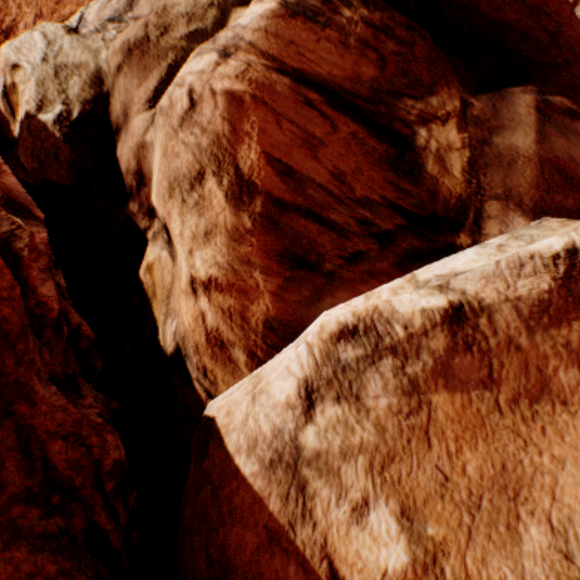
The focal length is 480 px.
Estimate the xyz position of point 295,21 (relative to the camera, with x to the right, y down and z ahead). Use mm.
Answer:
(70, -4282, 7327)

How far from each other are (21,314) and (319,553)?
3.36 meters

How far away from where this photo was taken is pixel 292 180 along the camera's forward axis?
6.06 metres

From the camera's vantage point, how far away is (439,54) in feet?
26.1

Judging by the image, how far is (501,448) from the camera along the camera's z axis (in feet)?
11.8

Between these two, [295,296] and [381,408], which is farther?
[295,296]

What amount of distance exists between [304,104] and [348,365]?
14.4 ft

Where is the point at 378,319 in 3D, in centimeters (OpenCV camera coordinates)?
(68, 22, 380)

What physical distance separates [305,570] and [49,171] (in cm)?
934

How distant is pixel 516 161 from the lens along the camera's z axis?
719 centimetres

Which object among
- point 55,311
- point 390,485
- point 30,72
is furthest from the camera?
point 30,72

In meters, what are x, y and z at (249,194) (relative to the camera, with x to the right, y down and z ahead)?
(-0.53, -1.22, 5.89)

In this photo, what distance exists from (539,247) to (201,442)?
9.95ft

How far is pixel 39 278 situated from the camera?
5.49 m

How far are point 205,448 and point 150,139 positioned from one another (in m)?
6.31

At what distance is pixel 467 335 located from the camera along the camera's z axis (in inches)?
144

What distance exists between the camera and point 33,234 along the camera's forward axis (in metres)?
5.65

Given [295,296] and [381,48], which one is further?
[381,48]

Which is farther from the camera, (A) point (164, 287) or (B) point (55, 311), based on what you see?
(A) point (164, 287)

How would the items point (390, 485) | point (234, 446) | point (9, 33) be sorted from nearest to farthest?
1. point (390, 485)
2. point (234, 446)
3. point (9, 33)

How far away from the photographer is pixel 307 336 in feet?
13.2

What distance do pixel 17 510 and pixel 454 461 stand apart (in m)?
3.39

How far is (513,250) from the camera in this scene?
3819 millimetres
